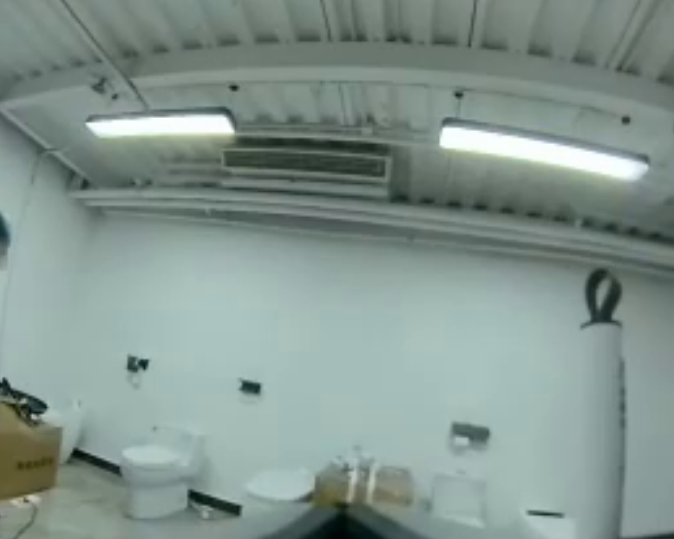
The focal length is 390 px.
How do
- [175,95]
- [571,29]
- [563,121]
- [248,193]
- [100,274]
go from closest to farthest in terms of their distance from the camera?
[571,29] < [563,121] < [175,95] < [248,193] < [100,274]

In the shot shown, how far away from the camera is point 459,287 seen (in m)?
2.838

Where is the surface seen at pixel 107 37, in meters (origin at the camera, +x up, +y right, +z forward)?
(1.350, -1.282, 1.899)

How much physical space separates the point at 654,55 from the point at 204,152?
2.916 m

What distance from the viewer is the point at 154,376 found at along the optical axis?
2.915 meters

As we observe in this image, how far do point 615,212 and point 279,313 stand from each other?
105.60 inches

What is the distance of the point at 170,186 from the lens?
3136 mm

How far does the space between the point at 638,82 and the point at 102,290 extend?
13.390 feet

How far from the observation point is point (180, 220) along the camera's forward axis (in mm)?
3372

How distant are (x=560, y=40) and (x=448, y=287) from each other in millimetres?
1775

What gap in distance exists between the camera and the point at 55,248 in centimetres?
309.9

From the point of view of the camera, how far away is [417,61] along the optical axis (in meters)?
1.685

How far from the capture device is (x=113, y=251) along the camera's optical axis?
132.54 inches

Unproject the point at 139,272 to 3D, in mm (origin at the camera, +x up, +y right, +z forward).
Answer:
(0, -1752, 3252)

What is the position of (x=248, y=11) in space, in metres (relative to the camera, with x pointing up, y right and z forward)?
(1.257, -0.417, 1.720)

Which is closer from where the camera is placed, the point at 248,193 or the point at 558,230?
the point at 558,230

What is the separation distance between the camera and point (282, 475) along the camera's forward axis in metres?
2.264

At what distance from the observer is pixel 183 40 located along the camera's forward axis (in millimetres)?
1916

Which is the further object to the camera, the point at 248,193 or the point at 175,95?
the point at 248,193

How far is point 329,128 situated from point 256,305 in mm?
1441

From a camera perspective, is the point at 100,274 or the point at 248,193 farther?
the point at 100,274

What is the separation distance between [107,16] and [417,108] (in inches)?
69.73

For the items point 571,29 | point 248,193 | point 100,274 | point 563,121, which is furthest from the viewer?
point 100,274
